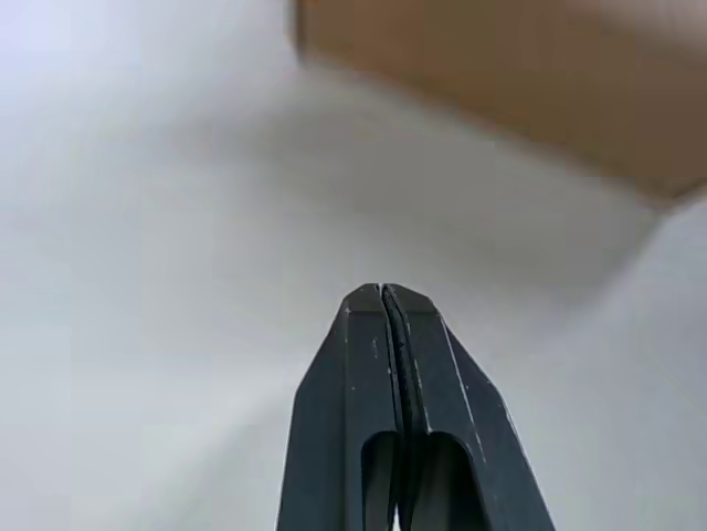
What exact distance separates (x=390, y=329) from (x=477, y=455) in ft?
0.080

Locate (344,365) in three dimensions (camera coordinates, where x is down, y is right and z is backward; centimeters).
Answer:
(1.5, -0.1, -6.5)

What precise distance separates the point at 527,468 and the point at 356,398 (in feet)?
0.079

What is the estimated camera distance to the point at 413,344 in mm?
68

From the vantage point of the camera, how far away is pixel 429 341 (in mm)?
68

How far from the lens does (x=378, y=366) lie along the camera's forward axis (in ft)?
0.212

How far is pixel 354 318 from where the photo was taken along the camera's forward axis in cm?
7.3

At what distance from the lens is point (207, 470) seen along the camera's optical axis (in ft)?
0.307

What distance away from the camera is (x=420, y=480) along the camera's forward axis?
60mm

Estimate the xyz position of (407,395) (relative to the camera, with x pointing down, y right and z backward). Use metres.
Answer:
(0.019, 0.008, -0.062)

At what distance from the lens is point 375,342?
68 millimetres

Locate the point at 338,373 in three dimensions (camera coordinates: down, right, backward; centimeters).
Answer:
(1.6, -0.2, -6.4)

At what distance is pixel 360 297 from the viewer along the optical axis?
82mm

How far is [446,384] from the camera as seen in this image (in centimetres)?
6.2
